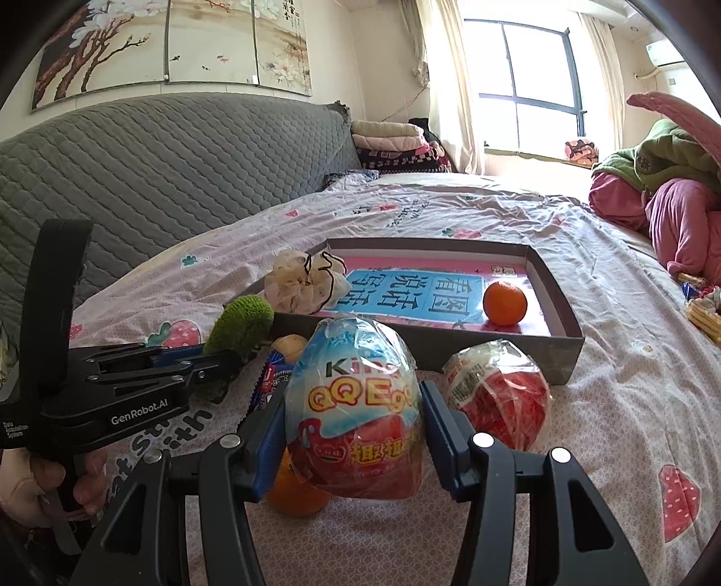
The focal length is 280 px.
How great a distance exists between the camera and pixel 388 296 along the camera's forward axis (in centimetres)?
28.3

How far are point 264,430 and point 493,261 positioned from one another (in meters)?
0.35

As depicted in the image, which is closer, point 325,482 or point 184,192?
point 325,482

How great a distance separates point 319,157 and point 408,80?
1.79 m

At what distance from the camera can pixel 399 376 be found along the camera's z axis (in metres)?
0.10

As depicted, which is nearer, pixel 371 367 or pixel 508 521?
pixel 508 521

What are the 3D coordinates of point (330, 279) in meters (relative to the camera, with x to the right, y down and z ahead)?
(-0.028, -0.036, 0.277)

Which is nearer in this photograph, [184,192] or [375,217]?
[375,217]

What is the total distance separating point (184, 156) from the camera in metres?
0.65

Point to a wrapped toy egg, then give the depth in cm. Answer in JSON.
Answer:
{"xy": [354, 405], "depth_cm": 8.7}

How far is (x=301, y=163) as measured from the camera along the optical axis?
3.925ft

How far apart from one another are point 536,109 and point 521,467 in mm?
3873

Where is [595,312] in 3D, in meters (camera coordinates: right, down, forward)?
(0.255, -0.003, 0.216)

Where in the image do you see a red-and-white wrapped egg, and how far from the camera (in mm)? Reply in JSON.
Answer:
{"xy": [498, 395], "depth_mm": 107}

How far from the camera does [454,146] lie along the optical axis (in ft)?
6.93

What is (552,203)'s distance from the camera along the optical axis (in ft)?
2.14

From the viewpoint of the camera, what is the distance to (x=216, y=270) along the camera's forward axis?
1.372 feet

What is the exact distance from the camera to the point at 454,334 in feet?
0.55

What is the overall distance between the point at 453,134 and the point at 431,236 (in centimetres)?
237.5
